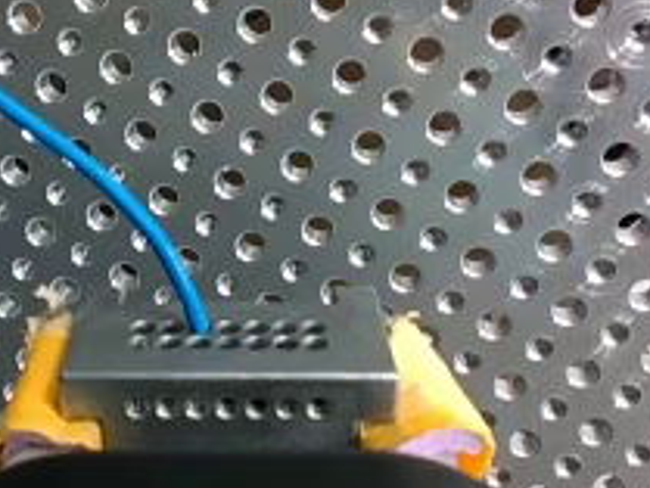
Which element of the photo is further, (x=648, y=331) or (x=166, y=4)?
(x=648, y=331)

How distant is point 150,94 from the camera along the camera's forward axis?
0.25 m

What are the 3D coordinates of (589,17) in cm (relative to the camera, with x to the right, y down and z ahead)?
(6.5, -5.7, 24.3)

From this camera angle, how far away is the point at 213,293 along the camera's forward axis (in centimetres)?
27.6

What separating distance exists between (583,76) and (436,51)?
3.7 cm

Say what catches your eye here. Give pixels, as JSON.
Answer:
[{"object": "grey connector", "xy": [228, 359]}]

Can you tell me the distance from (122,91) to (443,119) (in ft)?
0.29

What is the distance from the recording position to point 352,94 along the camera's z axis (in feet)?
0.82

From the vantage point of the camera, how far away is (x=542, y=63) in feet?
0.80

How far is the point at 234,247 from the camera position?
269 millimetres

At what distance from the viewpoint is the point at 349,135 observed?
254 mm

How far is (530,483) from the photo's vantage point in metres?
0.29

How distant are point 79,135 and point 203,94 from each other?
0.04 m

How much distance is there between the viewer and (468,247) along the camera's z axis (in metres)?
0.27

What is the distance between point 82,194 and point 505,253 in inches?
4.74

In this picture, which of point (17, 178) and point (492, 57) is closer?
point (492, 57)

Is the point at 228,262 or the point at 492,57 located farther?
the point at 228,262

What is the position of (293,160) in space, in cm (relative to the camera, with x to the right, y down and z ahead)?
(-0.9, -2.4, 26.3)
